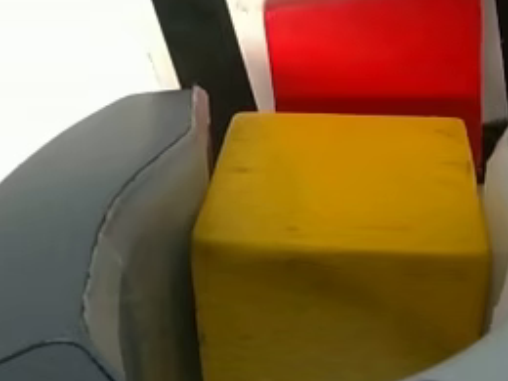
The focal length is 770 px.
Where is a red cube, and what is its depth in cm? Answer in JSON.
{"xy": [372, 45], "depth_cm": 14.3}
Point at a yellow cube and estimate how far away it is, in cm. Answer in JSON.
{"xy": [340, 253], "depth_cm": 10.4}
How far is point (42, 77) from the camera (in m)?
0.204
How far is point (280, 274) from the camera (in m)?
0.107
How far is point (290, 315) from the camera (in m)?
0.110
